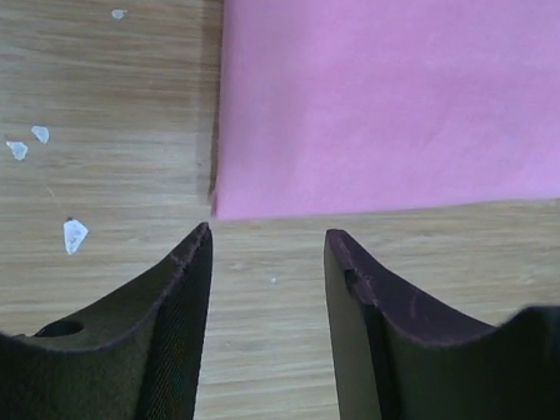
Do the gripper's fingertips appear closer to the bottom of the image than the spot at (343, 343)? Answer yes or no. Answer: No
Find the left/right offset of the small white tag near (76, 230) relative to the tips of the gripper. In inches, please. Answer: Left by 3.1 inches
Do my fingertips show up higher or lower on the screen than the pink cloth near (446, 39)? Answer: Lower
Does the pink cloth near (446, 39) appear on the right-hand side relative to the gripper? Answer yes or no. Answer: Yes
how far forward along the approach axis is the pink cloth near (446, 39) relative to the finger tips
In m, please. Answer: 0.078 meters
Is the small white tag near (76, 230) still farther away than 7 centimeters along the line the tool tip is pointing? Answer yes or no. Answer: No
